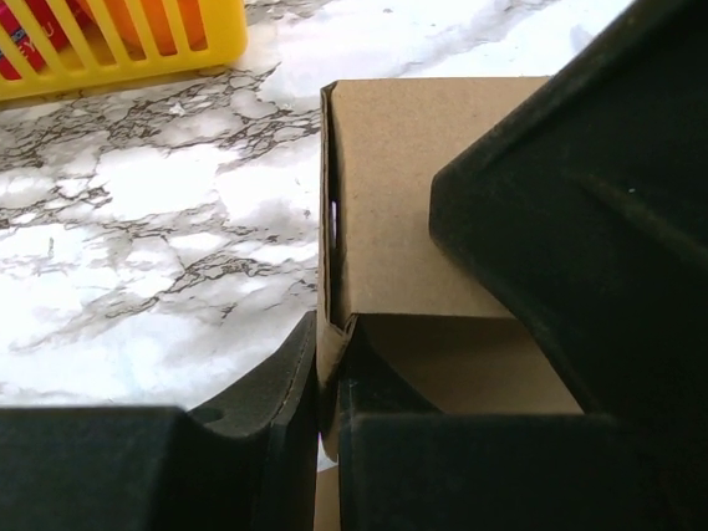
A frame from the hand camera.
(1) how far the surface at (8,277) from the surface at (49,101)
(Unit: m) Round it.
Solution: Between the surface at (8,277) and the surface at (49,101), the distance is 0.10 m.
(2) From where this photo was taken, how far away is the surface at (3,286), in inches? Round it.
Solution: The surface at (3,286) sits 8 in from the camera.
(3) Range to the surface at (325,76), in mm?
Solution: In camera coordinates, the surface at (325,76) has a depth of 250 mm.
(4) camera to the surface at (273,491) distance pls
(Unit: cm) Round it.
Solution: Seen from the camera, the surface at (273,491) lies at a depth of 6 cm.
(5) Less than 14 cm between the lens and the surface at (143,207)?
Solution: Nope.
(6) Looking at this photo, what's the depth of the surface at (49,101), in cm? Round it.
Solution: The z-distance from the camera to the surface at (49,101) is 24 cm.
